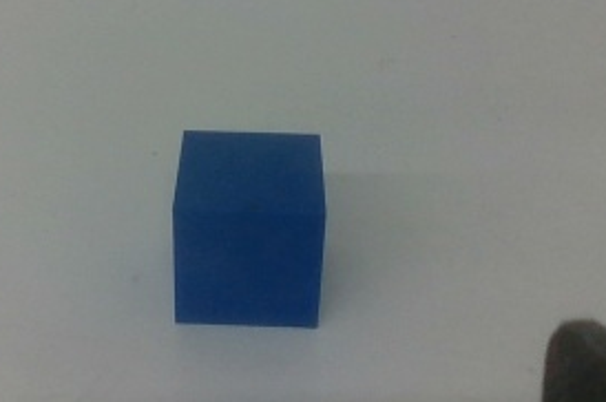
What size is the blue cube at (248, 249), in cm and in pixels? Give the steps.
Real size ≈ 6.8 cm
Opposite edges: (246, 326), (252, 134)
Size in the image = √((252 − 246)² + (326 − 134)²) = 192 px
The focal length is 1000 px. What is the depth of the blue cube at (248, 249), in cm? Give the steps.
Distance = focal length × real size / size in the image = 1000 × 6.8 / 192 = 35.4 cm
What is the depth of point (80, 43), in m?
0.547
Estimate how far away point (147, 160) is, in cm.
44.6
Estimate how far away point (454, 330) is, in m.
0.353
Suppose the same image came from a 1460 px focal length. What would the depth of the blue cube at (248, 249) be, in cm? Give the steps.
Distance = focal length × real size / size in the image = 1460 × 6.8 / 192 = 51.7 cm
